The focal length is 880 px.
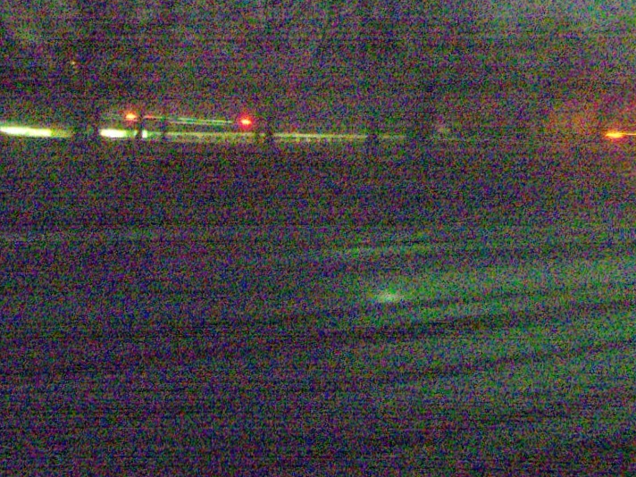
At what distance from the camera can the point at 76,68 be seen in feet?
85.8

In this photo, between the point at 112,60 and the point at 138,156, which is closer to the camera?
the point at 112,60

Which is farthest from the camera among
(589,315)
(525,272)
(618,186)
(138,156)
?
(138,156)

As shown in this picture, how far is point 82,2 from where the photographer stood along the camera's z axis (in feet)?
85.2

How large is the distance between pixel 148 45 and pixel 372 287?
23.6m

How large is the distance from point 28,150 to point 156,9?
2319 centimetres

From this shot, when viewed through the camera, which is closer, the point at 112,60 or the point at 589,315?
the point at 589,315

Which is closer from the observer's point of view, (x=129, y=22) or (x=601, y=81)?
(x=129, y=22)

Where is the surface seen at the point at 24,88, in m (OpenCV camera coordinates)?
(-9.15, -4.43, 26.31)

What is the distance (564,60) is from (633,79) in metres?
5.31

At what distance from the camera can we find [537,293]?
3063 mm

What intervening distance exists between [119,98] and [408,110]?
8.98 meters

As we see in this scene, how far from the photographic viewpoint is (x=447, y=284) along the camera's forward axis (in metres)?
2.76

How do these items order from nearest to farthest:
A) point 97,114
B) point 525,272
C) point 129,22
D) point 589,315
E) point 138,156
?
point 525,272
point 589,315
point 129,22
point 97,114
point 138,156

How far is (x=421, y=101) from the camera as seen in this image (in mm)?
23424

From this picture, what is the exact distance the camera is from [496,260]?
2.93m

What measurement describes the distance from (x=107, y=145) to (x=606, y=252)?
182 ft

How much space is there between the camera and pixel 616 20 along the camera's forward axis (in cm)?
7800

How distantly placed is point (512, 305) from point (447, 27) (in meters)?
38.8

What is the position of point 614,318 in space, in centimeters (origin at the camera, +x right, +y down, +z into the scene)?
(103, 26, 327)

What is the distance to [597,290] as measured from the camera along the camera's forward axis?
3275 millimetres

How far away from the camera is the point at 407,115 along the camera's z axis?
23.2m

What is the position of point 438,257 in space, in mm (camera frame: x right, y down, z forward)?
(371, 53, 2864)
